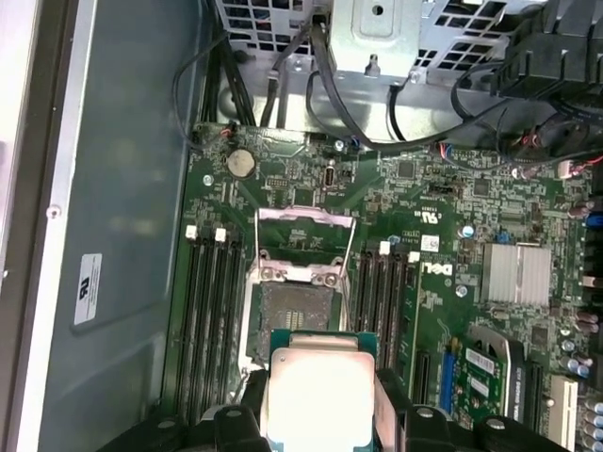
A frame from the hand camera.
Please tell me whether the cpu located at (x=319, y=390) or the socket located at (x=293, y=315) is farther from the camera. Answer in a sentence.
=> That would be the socket.
Tell me the distance from the viewpoint to the spot at (x=299, y=23). I need it in cm. Round it. Answer in a sentence.
=> It's about 25 centimetres away.
Depth reading at the spot at (x=500, y=92) in cm? Round it. Tell me briefly.
=> Approximately 23 centimetres.
